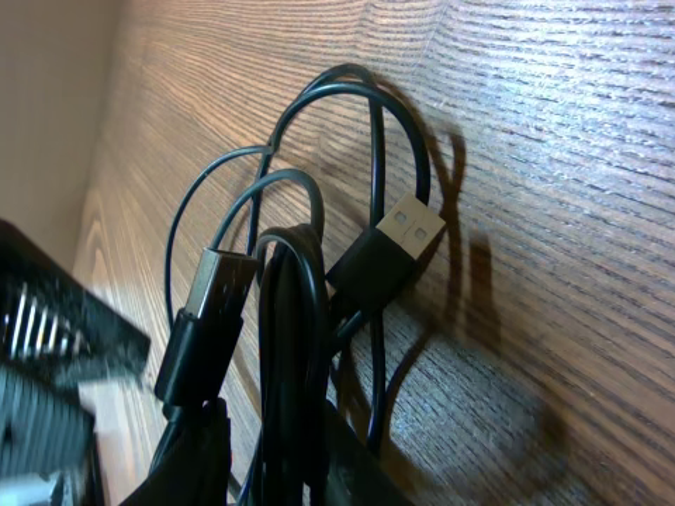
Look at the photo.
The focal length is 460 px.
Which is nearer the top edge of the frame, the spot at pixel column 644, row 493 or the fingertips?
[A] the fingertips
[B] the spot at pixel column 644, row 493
A
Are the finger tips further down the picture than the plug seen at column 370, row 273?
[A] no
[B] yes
B
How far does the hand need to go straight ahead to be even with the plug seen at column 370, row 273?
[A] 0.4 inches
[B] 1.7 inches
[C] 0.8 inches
C
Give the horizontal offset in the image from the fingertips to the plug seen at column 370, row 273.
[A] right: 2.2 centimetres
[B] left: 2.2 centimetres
A
